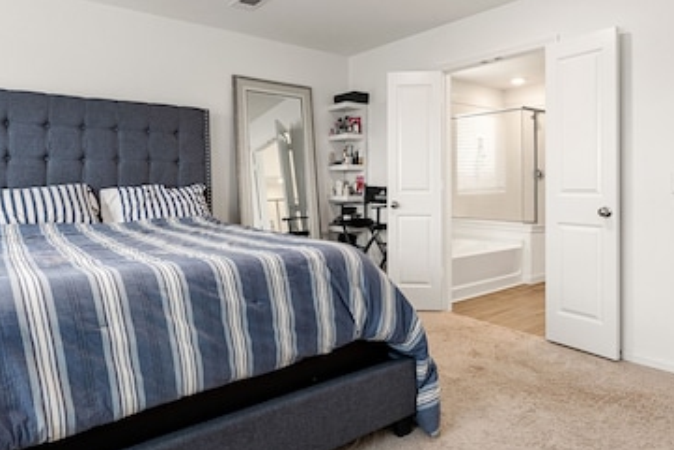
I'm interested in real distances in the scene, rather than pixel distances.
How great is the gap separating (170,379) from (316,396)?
1.83 ft

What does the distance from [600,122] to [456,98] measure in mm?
3050

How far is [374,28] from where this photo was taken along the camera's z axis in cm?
416

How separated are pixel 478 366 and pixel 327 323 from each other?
1.44 meters

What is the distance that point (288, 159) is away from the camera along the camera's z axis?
14.9 feet

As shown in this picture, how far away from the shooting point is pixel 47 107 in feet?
10.4

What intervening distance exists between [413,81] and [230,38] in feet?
5.40

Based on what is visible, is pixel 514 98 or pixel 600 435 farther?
pixel 514 98

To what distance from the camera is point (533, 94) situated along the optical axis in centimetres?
628

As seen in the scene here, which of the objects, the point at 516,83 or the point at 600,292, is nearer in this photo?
the point at 600,292

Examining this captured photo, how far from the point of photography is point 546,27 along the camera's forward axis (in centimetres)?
333

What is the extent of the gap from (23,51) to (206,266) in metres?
2.64

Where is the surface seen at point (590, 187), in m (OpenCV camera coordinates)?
(1.60, -0.25, 3.09)

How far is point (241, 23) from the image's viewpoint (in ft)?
12.9

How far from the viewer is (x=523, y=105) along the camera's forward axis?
6284 mm

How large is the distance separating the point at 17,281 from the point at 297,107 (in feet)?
11.5

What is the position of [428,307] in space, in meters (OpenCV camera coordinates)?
(0.77, 0.68, 4.21)

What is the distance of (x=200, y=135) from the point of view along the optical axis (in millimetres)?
3864

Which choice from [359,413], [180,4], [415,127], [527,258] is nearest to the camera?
[359,413]

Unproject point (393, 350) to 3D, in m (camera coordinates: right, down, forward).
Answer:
(0.24, 0.53, 2.15)

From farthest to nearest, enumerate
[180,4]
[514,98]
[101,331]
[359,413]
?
[514,98] → [180,4] → [359,413] → [101,331]

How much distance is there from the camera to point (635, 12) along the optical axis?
9.48ft
